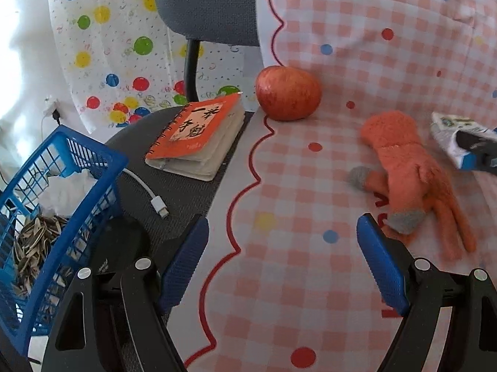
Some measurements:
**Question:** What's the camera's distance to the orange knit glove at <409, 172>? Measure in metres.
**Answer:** ~0.163 metres

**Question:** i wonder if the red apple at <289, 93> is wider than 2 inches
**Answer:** yep

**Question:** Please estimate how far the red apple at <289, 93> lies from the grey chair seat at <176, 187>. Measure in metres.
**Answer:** ~0.155 metres

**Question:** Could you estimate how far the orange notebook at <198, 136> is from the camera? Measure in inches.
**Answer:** ~8.0 inches

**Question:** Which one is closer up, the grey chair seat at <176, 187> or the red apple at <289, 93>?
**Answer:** the grey chair seat

